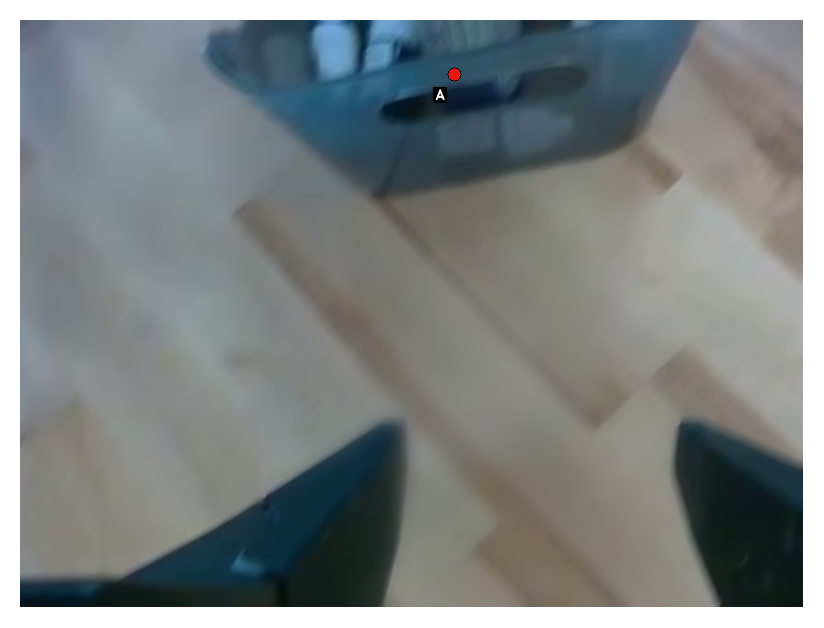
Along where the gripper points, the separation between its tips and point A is 7.3 cm.
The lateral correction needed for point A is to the left.
